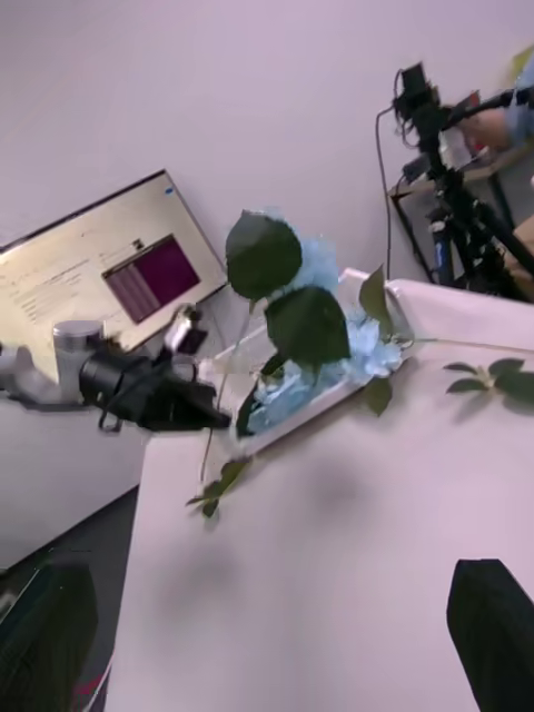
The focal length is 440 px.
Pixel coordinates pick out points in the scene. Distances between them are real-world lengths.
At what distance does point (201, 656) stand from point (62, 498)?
2.560 meters

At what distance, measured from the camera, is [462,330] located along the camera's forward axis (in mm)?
696

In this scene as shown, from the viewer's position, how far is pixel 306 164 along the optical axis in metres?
2.307

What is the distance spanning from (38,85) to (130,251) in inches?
33.32

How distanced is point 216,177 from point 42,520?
7.483 ft

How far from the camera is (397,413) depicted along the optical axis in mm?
609

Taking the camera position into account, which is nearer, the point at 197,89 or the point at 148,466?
the point at 148,466

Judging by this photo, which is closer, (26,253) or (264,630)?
(264,630)

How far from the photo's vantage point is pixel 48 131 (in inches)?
79.71

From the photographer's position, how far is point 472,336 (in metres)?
0.669

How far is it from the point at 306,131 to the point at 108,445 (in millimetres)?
2070

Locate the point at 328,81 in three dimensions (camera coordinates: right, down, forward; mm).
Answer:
(338, -1387, 2178)

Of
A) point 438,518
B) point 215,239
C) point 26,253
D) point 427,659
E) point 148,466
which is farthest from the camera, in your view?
point 215,239

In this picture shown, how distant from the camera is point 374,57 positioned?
2.168 m

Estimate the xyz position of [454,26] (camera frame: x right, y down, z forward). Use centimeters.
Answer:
(96.8, -166.4, 217.0)

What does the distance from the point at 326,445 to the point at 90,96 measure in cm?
211.9

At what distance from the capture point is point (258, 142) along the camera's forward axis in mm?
2225

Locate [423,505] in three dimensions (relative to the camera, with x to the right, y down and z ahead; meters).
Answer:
(0.169, 0.154, 0.453)

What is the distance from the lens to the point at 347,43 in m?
2.131

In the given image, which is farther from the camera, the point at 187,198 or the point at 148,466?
the point at 187,198

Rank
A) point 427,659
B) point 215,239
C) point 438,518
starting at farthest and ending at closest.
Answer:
point 215,239 → point 438,518 → point 427,659

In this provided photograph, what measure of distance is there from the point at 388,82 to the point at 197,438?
7.200 feet

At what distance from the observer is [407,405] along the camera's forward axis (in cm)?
61.1
